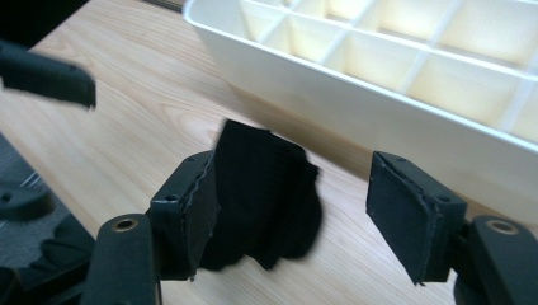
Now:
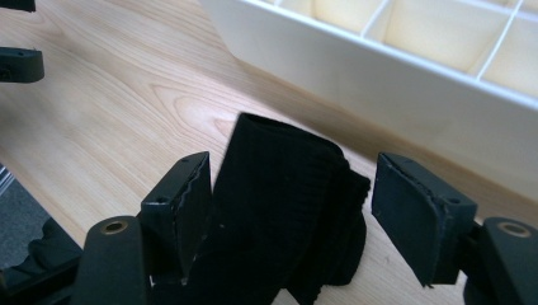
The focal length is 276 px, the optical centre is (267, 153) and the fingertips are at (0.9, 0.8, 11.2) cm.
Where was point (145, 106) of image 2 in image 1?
[154, 120]
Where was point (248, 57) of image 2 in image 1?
[240, 84]
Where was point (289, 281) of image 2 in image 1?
[254, 250]
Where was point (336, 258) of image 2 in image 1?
[296, 235]
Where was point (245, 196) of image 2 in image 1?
[226, 185]
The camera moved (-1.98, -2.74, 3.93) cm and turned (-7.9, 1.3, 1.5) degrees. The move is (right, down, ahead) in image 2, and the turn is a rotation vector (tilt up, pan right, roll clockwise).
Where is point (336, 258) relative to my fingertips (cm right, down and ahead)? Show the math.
Match in image 1: (296, 235)
Lens distortion: small
Corrected for the turn = (296, 235) rotated by (7.9, -1.3, -1.5) degrees = (290, 194)
Shift in y = 194 − 258 = -64 px
Pixels from centre = 194 − 153 = 41 px
Depth = (focal length × move down − pixels from centre × move ahead) ÷ shift = (276 × (-2.74) − 41 × 3.93) ÷ (-64) = (-756.24 − 161.13) ÷ (-64) = -917.37 ÷ (-64) = 14.3 cm
Right of the camera = (x − centre x) × depth ÷ focal length = (336 − 267) × 14.3 ÷ 276 = 3.6 cm
Down from the camera = (y − centre y) × depth ÷ focal length = (258 − 153) × 14.3 ÷ 276 = 5.4 cm
From the fingertips = (right, down, depth) − fingertips = (3.6, 5.4, 14.3) − (0.9, 0.8, 11.2) = (2.7, 4.6, 3.1) cm
Is that point where the fingertips would close? no
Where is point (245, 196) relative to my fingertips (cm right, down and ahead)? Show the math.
Match in image 1: (226, 185)
Lens distortion: small
Corrected for the turn = (226, 185) rotated by (7.9, -1.3, -1.5) degrees = (220, 148)
Shift in y = 148 − 196 = -48 px
Pixels from centre = 148 − 153 = -5 px
Depth = (focal length × move down − pixels from centre × move ahead) ÷ shift = (276 × (-2.74) − (-5) × 3.93) ÷ (-48) = (-756.24 − (-19.65)) ÷ (-48) = -736.59 ÷ (-48) = 15.3 cm
Right of the camera = (x − centre x) × depth ÷ focal length = (245 − 267) × 15.3 ÷ 276 = -1.2 cm
Down from the camera = (y − centre y) × depth ÷ focal length = (196 − 153) × 15.3 ÷ 276 = 2.4 cm
From the fingertips = (right, down, depth) − fingertips = (-1.2, 2.4, 15.3) − (0.9, 0.8, 11.2) = (-2.1, 1.6, 4.1) cm
Is that point where the fingertips would close? no
